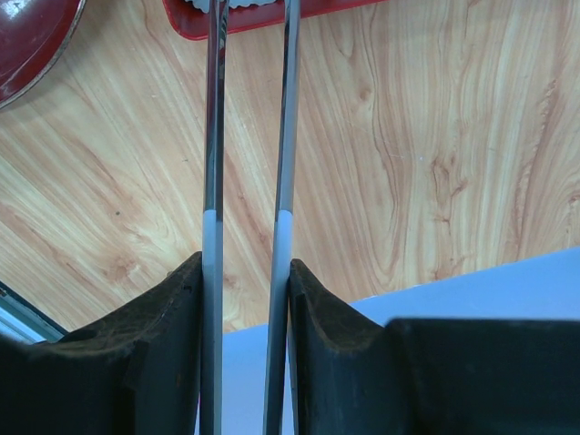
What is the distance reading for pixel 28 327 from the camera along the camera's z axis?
0.419 m

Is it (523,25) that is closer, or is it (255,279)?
(523,25)

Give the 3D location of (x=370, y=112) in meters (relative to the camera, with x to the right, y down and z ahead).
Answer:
(0.058, -0.077, 0.291)

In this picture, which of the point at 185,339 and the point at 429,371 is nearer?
the point at 429,371

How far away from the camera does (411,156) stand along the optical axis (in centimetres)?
32.6

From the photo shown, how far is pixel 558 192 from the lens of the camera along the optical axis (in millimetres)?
380

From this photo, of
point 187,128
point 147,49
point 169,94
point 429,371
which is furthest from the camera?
point 187,128

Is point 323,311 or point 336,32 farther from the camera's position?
point 336,32

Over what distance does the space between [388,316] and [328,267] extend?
136mm

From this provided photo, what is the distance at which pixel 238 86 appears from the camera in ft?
0.859

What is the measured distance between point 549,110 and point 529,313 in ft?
0.844

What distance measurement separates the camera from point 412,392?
0.035m

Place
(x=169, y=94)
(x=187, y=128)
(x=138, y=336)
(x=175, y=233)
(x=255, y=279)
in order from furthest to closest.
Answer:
(x=255, y=279)
(x=175, y=233)
(x=187, y=128)
(x=169, y=94)
(x=138, y=336)

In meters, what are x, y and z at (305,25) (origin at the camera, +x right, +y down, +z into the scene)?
(0.009, -0.119, 0.241)

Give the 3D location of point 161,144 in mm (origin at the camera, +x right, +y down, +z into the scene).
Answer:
(-95, -54, 283)

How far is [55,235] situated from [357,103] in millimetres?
277

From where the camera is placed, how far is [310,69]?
26.1cm

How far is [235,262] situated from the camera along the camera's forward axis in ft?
1.273

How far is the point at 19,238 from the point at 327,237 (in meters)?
0.279

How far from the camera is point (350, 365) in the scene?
47mm

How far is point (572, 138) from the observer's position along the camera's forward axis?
33.6 cm

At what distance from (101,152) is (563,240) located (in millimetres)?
464

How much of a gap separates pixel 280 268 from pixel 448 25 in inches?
8.39
